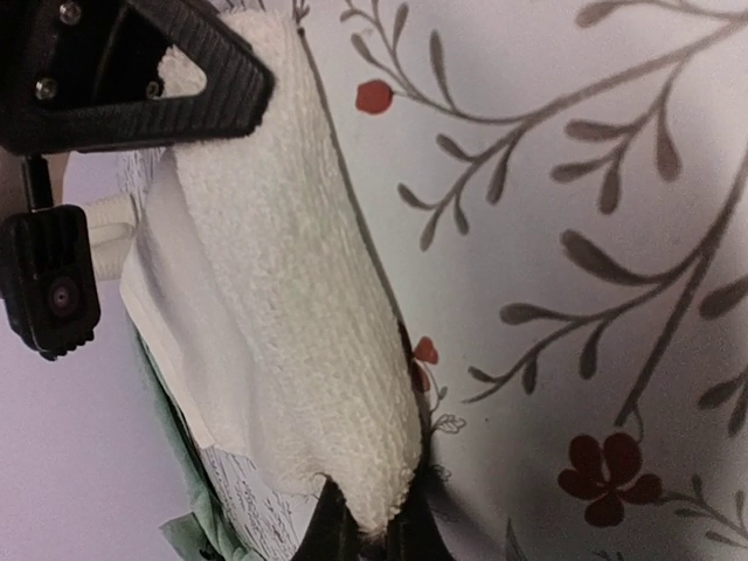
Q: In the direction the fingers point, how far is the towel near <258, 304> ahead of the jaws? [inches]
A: 0.3 in.
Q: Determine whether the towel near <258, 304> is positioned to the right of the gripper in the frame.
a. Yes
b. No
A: b
